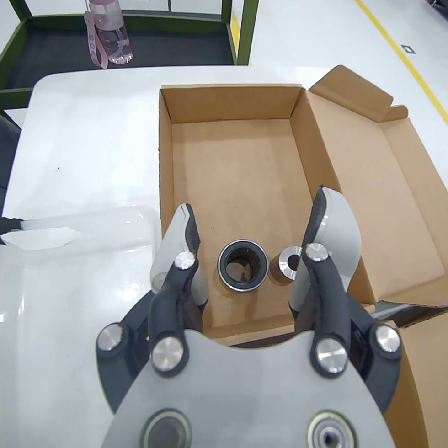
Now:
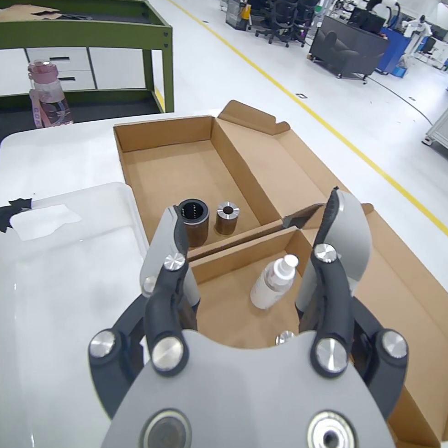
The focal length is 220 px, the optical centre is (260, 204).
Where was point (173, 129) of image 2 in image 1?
[243, 100]
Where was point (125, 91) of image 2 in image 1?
[196, 20]
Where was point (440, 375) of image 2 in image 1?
out of view
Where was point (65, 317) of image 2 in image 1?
[69, 354]
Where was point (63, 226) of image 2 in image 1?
[73, 241]
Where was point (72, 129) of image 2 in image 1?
[117, 78]
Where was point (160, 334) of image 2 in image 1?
on the gripper
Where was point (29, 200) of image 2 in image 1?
[15, 220]
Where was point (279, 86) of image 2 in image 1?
[381, 31]
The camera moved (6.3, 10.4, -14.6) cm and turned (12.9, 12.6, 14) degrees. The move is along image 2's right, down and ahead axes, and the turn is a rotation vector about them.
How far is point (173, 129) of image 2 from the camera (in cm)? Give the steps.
In image 1: (243, 100)
Lens distortion: small
Without the rotation = (243, 100) rotated by (-12.9, -12.6, -14) degrees = (177, 164)
Parallax in y = 164 − 129 = 35 px
Pixels from centre = 164 − 204 = -40 px
Depth = (focal length × move down − pixels from centre × move ahead) / parallax = (220 × 10.4 − (-40) × (-14.6)) / 35 = (2288 − 584) / 35 = 1704 / 35 = 48.7 cm
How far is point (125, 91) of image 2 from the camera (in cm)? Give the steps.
In image 1: (196, 20)
Lens distortion: too large to triangulate
Depth by eye ≈ 88.0 cm
